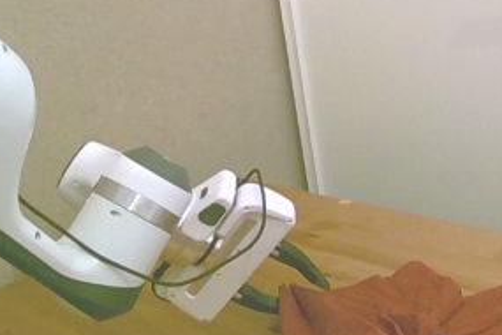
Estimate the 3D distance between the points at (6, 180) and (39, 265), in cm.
9.9
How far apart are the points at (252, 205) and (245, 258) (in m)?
0.08
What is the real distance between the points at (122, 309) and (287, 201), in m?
0.23
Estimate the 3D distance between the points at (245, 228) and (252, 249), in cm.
3.0
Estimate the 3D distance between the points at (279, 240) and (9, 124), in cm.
38.2
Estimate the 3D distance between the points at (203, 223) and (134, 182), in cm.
12.8
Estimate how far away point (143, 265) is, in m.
0.71
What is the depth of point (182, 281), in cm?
85.9
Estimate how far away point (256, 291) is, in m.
0.90
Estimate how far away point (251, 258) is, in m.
0.85
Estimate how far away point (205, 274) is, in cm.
86.0
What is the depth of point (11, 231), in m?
0.60
